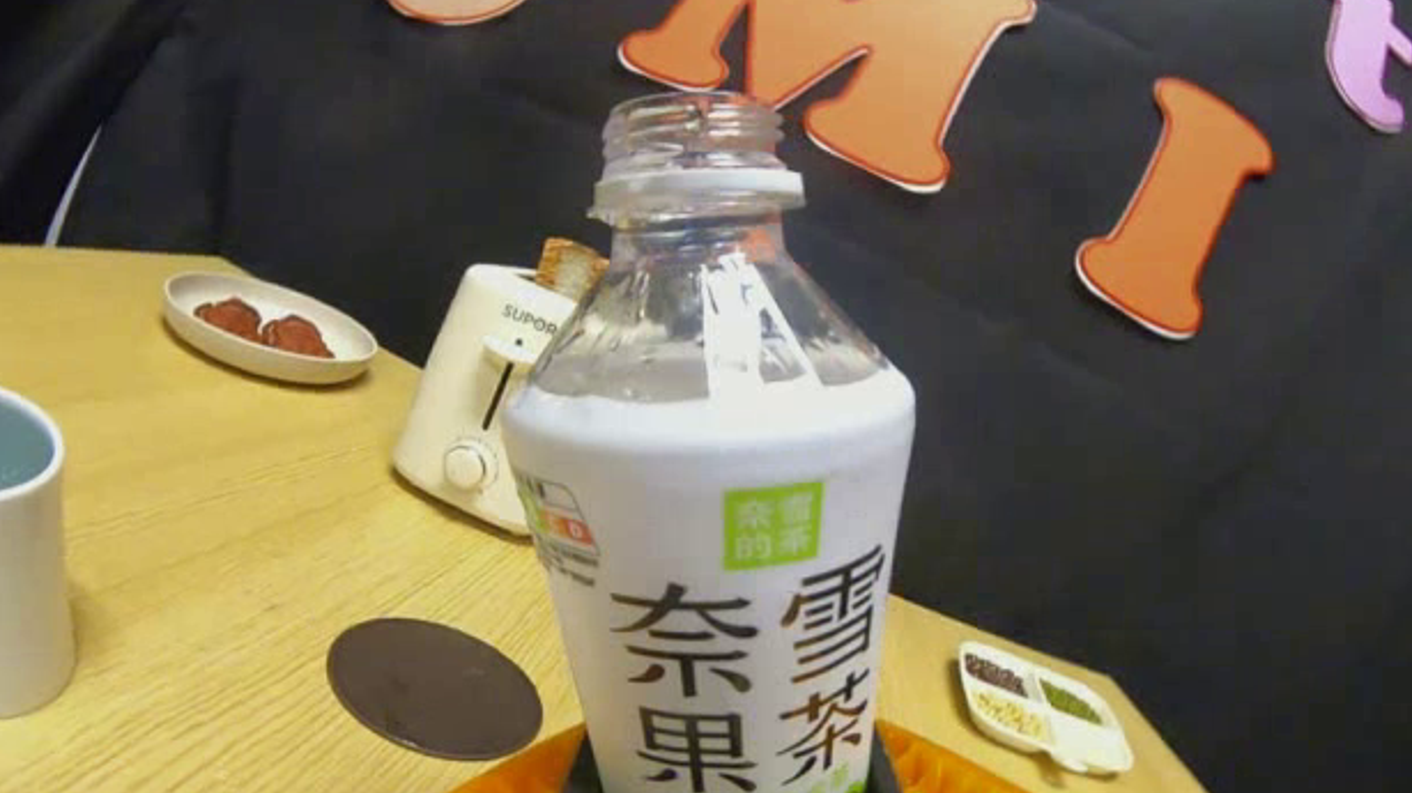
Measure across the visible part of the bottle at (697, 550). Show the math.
True span ≈ 4.8 cm
Edge pixels: (549, 589), (899, 499)
Apparent span = √((899 - 549)² + (589 - 499)²) = 361 px
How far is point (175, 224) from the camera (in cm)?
74.3
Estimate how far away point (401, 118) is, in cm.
68.9
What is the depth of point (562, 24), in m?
0.651
